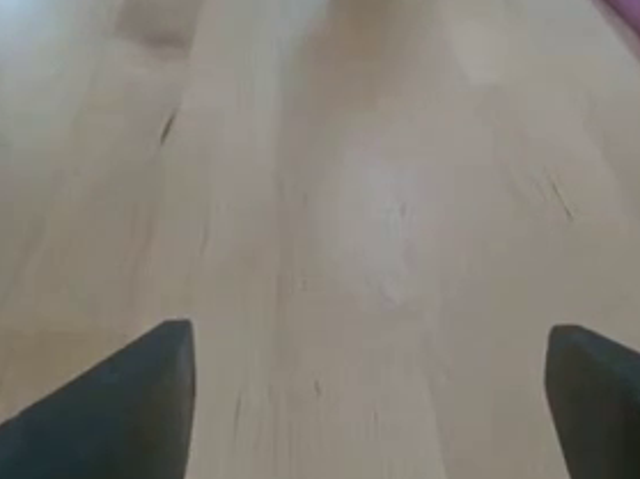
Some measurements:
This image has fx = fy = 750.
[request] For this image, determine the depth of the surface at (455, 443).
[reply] Approximately 21.8 centimetres.
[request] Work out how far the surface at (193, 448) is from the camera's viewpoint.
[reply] Approximately 21.7 centimetres.
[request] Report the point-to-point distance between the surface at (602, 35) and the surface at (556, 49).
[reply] Approximately 3.4 centimetres.
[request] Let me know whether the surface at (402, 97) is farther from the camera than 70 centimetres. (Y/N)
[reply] N.
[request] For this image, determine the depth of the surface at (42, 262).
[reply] Approximately 27.0 centimetres.
